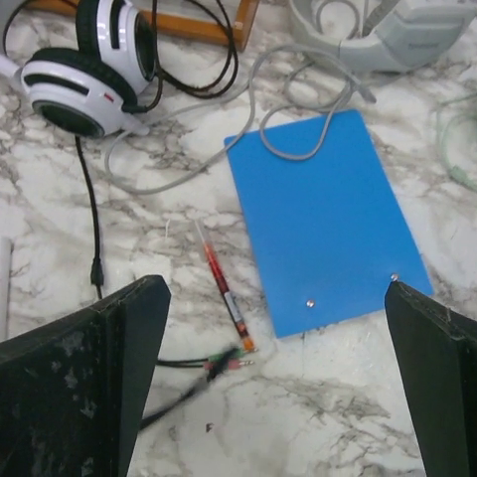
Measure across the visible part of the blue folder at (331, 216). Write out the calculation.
True span ≈ 16.0 cm
Edge pixels: (250, 239), (395, 198)
Span in the image = √((395 - 250)² + (239 - 198)²) = 151 px
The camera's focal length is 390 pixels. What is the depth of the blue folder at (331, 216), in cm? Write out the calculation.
Distance = focal length · true span / span in the image = 390 · 16.0 / 151 = 41.3 cm
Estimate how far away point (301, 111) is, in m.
0.452
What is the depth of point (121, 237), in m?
0.406
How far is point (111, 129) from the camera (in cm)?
39.8
